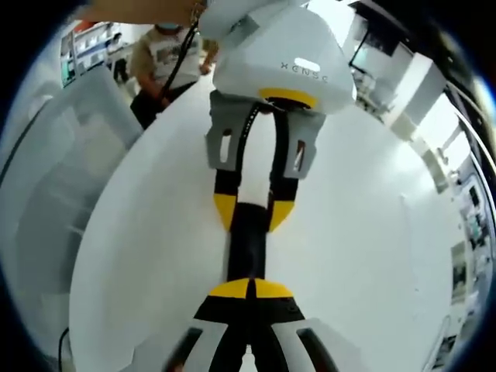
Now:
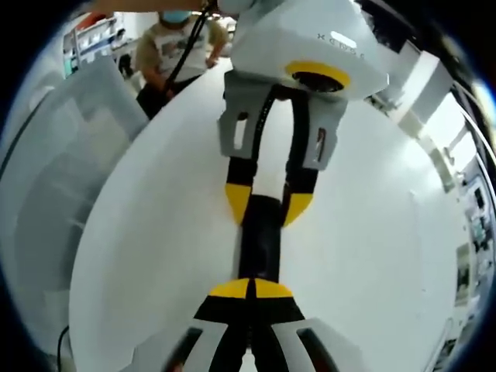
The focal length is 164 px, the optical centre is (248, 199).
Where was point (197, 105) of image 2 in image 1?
[189, 115]
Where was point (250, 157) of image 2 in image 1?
[235, 169]
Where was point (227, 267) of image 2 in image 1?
[217, 271]
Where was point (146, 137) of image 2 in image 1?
[141, 146]
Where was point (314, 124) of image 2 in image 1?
[293, 137]
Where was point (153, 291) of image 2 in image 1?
[149, 292]
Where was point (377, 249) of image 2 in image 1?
[365, 252]
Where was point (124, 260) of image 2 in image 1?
[121, 263]
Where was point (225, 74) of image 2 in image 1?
[211, 93]
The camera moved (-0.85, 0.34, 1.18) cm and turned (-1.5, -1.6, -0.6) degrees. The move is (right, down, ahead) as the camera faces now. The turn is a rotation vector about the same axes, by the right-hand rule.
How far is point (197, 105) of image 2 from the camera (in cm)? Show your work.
Match in image 1: (189, 115)
Lens distortion: too large to triangulate
Depth by eye ≈ 24.8 cm
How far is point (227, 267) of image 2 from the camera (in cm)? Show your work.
Match in image 1: (217, 271)
Lens distortion: too large to triangulate
Depth by eye ≈ 14.7 cm
